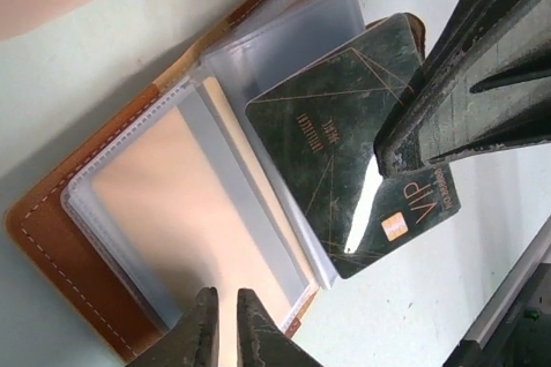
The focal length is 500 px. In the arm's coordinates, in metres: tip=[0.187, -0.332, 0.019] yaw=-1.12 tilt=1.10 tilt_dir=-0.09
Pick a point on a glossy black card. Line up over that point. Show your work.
Glossy black card: pixel (319, 117)
Where the gripper would land: (194, 296)
Gap right in the picture ~ 0.027 m
Gap up in the picture ~ 0.057 m
Picture right, in the arm's axes = (cos(yaw), sin(yaw)) = (cos(-1.12), sin(-1.12)) = (0.436, -0.900)
Picture up, in the arm's axes = (-sin(yaw), cos(yaw)) = (0.900, 0.436)
Move = gap right * picture right + gap up * picture up = 0.027 * (0.436, -0.900) + 0.057 * (0.900, 0.436) = (0.063, 0.001) m
Goal = tip + move = (0.187, -0.332) + (0.063, 0.001) = (0.250, -0.331) m
Distance to move = sqrt(0.063**2 + 0.001**2) = 0.063 m
Lined up before the move (within 0.02 m)? 0.063 >= 0.02, so no
